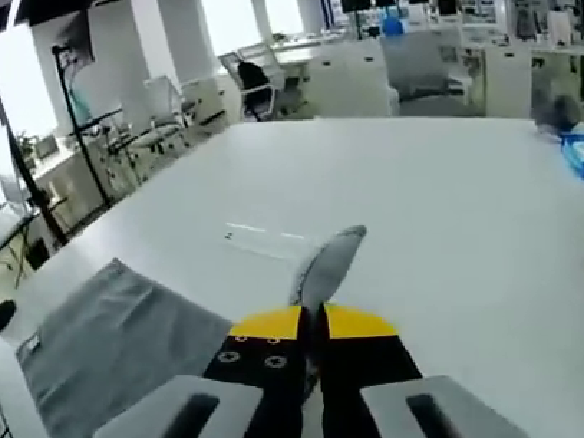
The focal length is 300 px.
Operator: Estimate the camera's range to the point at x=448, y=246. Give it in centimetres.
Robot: Roughly 40.7 centimetres
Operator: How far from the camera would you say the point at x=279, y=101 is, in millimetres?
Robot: Roughly 2367 millimetres
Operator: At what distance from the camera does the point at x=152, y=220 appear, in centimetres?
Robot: Roughly 68.1 centimetres
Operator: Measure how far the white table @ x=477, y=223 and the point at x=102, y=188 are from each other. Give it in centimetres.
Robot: Roughly 216.5 centimetres
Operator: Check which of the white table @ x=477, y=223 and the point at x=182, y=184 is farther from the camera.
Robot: The point at x=182, y=184
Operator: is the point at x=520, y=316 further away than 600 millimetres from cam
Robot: Nope
